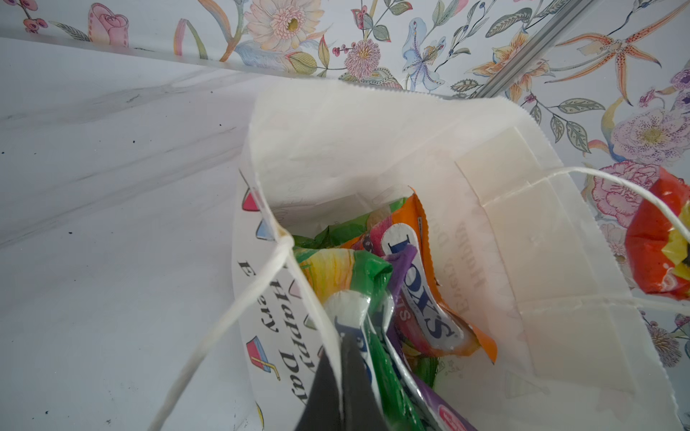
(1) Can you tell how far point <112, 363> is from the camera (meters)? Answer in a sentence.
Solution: I'd say 0.229 meters.
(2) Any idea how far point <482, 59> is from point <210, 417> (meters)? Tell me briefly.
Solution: Around 0.901 meters.
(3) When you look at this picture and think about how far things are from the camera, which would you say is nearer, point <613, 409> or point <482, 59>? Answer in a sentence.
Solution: The nearer one is point <613, 409>.
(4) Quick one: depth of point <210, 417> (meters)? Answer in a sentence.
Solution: That's 0.240 meters.
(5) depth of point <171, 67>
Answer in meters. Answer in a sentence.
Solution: Its depth is about 0.390 meters.
